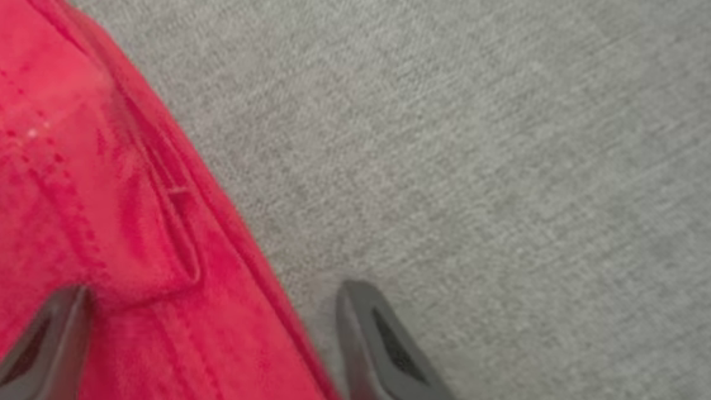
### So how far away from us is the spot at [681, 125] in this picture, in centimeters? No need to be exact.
Depth: 11 centimeters.

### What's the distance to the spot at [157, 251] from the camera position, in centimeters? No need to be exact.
The camera is 9 centimeters from the spot at [157, 251].

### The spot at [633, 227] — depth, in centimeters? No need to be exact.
10 centimeters from the camera.

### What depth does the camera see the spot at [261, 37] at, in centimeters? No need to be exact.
Close to 12 centimeters.

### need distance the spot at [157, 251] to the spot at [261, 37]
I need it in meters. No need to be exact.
Looks like 0.05 meters.

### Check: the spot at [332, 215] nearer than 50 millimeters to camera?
No.

